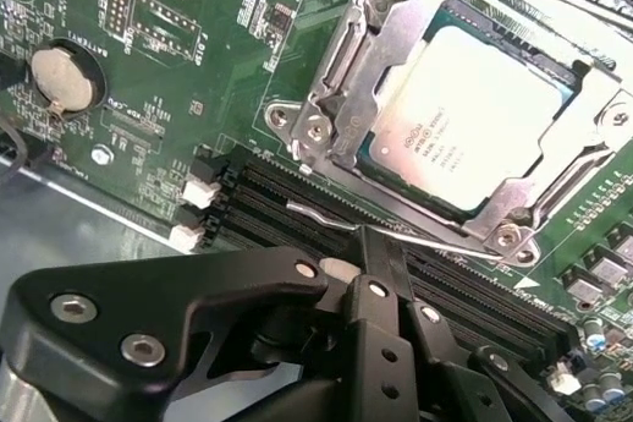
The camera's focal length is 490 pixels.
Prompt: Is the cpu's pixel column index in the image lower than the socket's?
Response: no

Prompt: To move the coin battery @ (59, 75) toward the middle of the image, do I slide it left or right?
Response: right

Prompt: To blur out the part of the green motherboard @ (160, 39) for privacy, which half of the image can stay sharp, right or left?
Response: right

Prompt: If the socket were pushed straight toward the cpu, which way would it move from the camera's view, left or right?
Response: right

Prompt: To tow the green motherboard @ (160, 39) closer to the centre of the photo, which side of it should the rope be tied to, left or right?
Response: right

